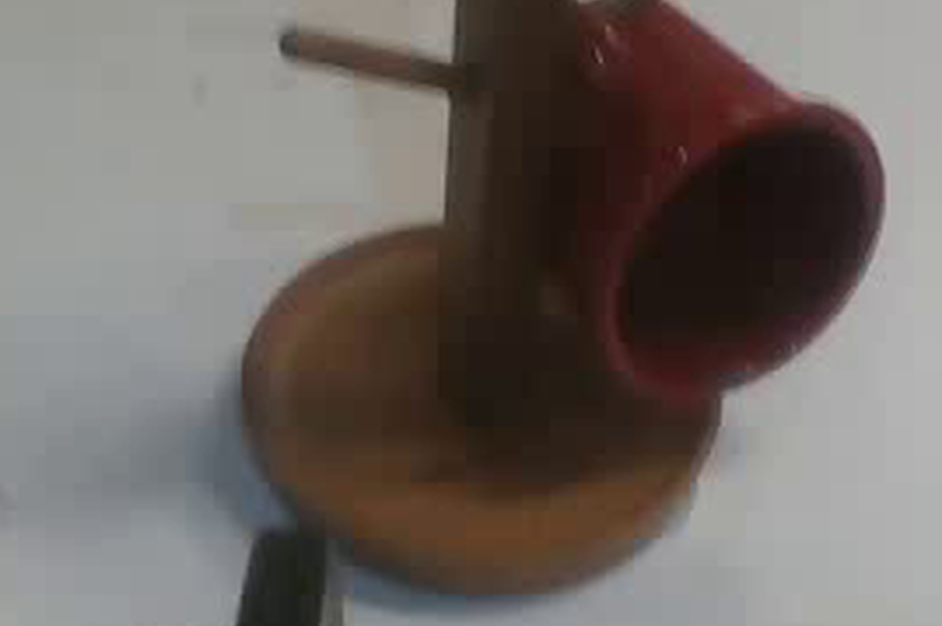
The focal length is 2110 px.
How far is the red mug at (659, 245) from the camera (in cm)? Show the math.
True size ≈ 8.9 cm
Endpoints: (599, 346), (762, 77)
Size in pixels = √((762 - 599)² + (346 - 77)²) = 315 px
Distance from the camera = focal length · true size / size in pixels = 2110 · 8.9 / 315 = 59.6 cm
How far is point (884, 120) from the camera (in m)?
0.799
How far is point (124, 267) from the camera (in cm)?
71.2
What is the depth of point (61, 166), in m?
0.749
